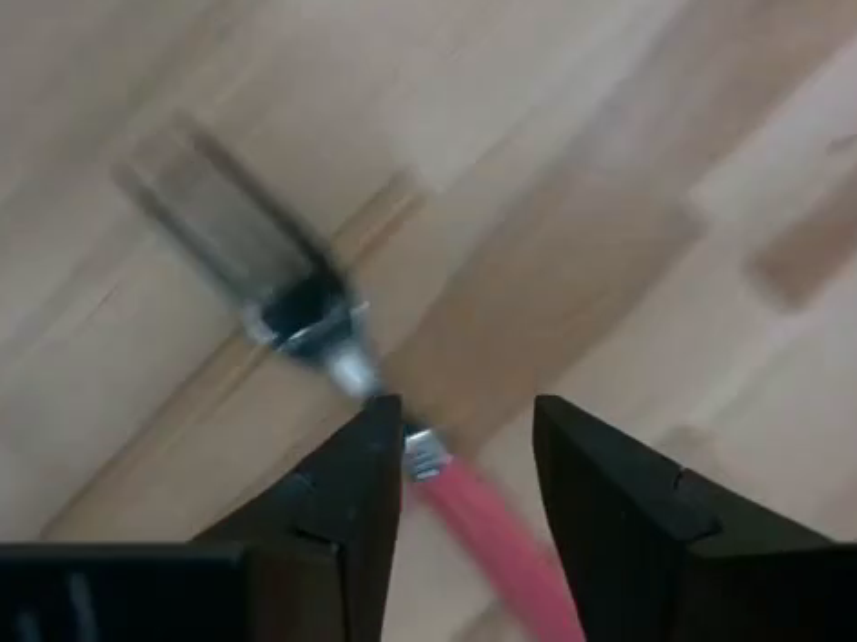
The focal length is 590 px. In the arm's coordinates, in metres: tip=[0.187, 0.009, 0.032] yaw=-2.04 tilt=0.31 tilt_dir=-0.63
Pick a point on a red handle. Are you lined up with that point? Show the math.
Red handle: pixel (471, 523)
Spot straight below the gripper: (450, 384)
Error right in the picture: about 0.006 m
Error up in the picture: about -0.038 m
Picture right, in the arm's axes = (cos(yaw), sin(yaw)) = (cos(-2.04), sin(-2.04)) = (-0.452, -0.892)
Picture up, in the arm's axes = (-sin(yaw), cos(yaw)) = (0.892, -0.452)
Move = error right * picture right + error up * picture up = 0.006 * (-0.452, -0.892) + (-0.038) * (0.892, -0.452) = (-0.037, 0.012) m
Target = tip + move = (0.187, 0.009) + (-0.037, 0.012) = (0.150, 0.021) m
Distance to move = sqrt((-0.037)^2 + 0.012^2) = 0.039 m
Lined up (within 0.02 m)? 0.039 >= 0.02, so no
